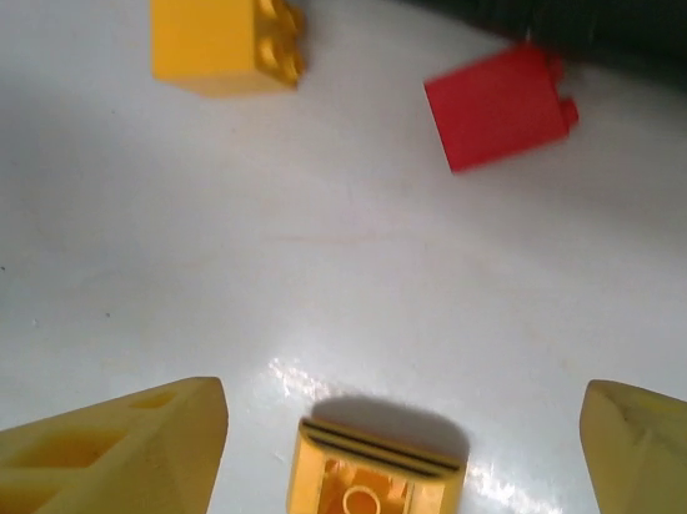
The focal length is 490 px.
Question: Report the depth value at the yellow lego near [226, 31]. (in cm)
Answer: Somewhere near 15.6 cm.

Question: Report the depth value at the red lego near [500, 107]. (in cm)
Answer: Somewhere near 15.4 cm.

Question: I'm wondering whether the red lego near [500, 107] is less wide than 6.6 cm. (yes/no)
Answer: yes

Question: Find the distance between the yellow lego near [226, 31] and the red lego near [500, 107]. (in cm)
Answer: Roughly 9.0 cm.

